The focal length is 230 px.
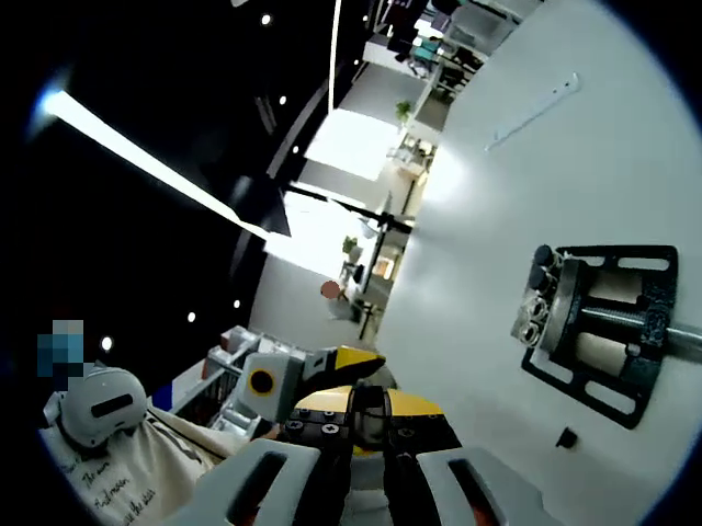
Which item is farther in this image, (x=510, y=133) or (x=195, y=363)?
(x=195, y=363)

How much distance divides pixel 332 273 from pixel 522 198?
445.4cm

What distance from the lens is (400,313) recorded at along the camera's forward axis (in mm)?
682

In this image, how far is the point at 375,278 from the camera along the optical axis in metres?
2.843

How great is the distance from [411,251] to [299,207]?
416.3 cm

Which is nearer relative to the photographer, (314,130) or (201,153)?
(201,153)

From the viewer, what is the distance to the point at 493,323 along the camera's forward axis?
10.86 inches

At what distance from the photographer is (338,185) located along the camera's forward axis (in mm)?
4764

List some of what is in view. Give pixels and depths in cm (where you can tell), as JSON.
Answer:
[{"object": "black vise", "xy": [648, 328]}, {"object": "dark stopper", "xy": [542, 258], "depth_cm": 15.3}, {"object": "white power strip", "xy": [538, 110]}]

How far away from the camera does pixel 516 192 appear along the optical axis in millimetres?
295

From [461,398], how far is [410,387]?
0.177 m

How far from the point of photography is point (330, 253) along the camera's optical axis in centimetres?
461.2

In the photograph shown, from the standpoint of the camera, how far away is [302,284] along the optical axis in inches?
182.07

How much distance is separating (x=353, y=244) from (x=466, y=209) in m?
3.388

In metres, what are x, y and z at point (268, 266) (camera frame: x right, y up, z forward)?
(-1.983, 0.245, 4.583)

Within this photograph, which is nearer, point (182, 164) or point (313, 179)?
point (182, 164)

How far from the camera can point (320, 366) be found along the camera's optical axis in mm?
221

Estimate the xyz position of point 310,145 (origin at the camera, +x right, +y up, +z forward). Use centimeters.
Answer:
(-118.3, 303.1, 456.9)
